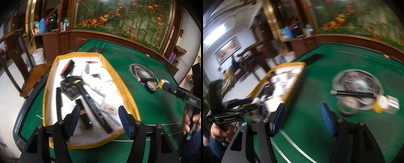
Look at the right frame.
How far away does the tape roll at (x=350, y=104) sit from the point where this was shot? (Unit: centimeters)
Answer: 18.1 centimeters
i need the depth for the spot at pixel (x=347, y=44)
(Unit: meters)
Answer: 0.485 meters
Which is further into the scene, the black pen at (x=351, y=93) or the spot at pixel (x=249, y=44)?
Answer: The spot at pixel (x=249, y=44)
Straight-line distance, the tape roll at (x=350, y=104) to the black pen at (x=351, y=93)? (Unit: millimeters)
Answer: 31 millimeters
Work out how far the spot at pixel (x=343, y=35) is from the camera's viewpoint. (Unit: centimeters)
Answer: 88.5 centimeters
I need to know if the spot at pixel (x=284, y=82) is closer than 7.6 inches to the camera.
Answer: No
